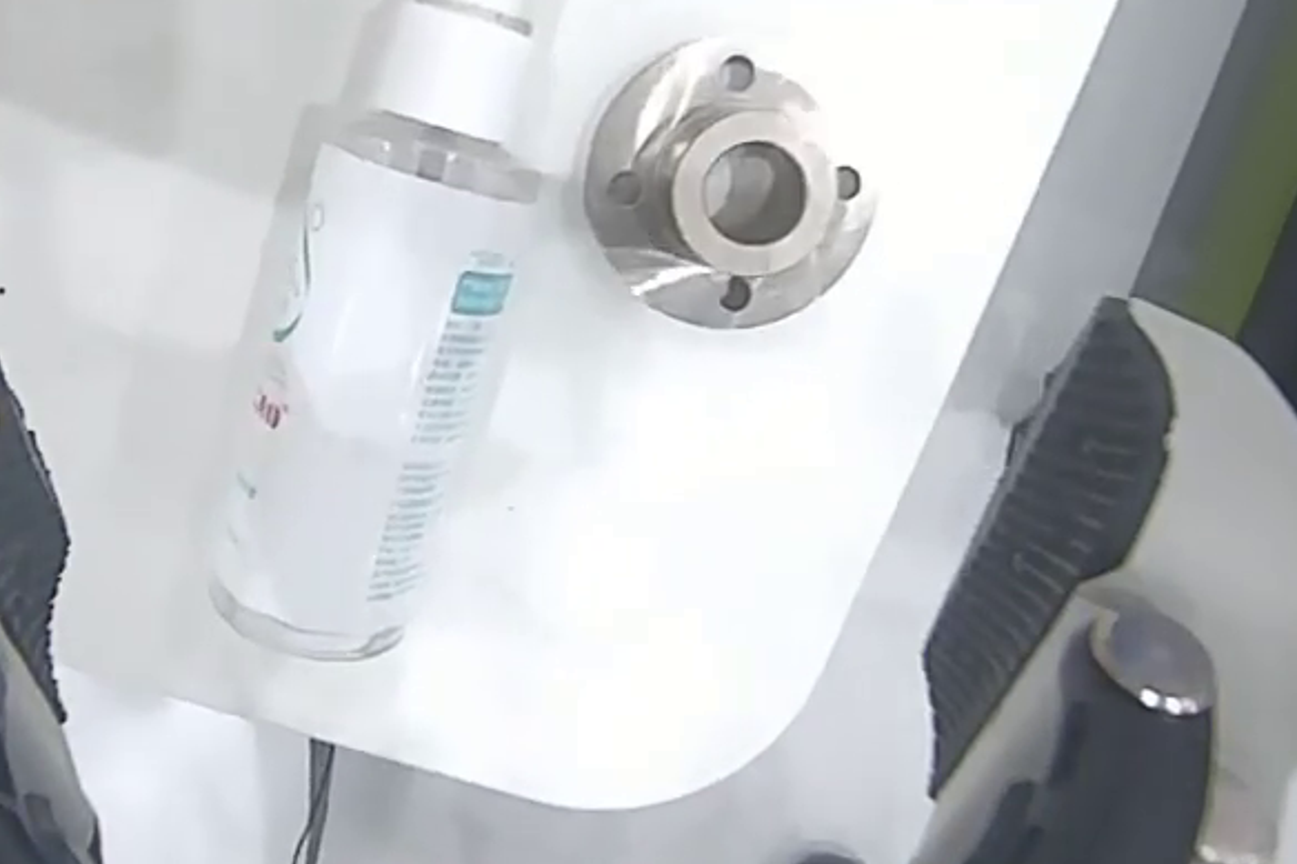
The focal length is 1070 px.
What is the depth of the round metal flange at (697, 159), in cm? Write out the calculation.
Real span ≈ 5.6 cm
Opposite edges: (639, 72), (798, 310)
Span in the image = sqrt((798 - 639)^2 + (310 - 72)^2) = 286 px
Depth = focal length * real span / span in the image = 1070 * 5.6 / 286 = 21.0 cm
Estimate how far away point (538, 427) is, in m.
0.222
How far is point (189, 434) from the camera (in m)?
0.222
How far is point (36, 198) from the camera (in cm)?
21.0
